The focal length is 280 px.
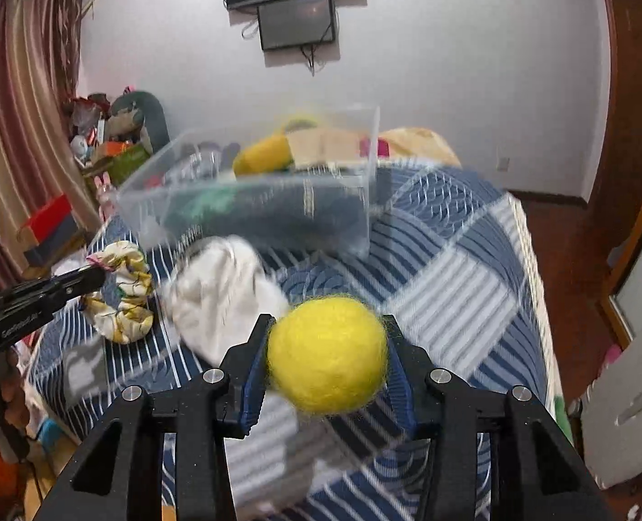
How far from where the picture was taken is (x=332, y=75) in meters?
1.059

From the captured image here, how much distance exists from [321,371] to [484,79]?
142.6 cm

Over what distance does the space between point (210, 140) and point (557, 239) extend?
156.3 centimetres

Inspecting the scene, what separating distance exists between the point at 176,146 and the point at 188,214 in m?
0.146

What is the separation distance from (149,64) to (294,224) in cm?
159.3

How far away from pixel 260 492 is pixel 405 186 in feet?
0.791

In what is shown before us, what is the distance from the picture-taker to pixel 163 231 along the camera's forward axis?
21.8cm

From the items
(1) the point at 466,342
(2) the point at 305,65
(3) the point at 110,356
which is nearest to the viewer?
(1) the point at 466,342

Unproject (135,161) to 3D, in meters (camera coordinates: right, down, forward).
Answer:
(-0.902, -0.478, 1.086)

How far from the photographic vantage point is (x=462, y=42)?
84.0 centimetres

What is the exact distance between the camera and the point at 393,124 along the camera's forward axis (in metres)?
1.184

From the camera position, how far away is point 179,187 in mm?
178

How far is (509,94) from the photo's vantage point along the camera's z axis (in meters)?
0.946

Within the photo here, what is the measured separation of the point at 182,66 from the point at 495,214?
1516 mm

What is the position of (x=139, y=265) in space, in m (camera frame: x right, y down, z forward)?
(-0.144, 0.004, 0.190)

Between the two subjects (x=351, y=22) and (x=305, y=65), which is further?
(x=305, y=65)

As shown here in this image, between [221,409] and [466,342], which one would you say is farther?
[466,342]

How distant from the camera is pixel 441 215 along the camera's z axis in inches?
7.84

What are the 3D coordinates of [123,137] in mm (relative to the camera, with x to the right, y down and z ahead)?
(-1010, -623, 1072)

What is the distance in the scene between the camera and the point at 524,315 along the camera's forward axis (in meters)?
0.148

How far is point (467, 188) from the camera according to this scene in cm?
21.4

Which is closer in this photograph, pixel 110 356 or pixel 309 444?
pixel 309 444

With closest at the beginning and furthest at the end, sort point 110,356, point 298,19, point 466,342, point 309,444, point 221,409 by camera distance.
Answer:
point 221,409 → point 309,444 → point 466,342 → point 110,356 → point 298,19
